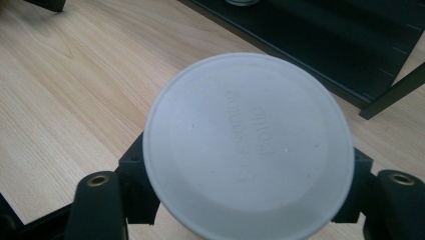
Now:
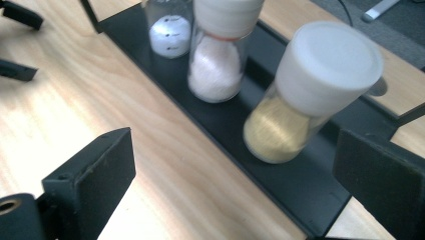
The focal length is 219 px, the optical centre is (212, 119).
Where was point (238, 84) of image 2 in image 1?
out of view
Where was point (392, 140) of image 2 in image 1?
out of view
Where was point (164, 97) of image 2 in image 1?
[194, 12]
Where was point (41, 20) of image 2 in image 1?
out of view
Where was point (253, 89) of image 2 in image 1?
out of view
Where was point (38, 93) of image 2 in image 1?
[70, 21]
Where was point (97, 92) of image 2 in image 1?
[127, 15]
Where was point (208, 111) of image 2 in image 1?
[240, 16]
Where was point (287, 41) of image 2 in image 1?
out of view
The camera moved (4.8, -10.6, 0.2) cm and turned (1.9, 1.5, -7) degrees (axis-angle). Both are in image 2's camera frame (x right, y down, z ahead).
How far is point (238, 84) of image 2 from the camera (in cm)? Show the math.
Same point in image 1: out of view, so can't triangulate
Depth by eye ~ 26.6 cm
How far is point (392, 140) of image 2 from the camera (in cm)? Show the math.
Same point in image 1: out of view, so can't triangulate
Depth by eye ~ 28.7 cm
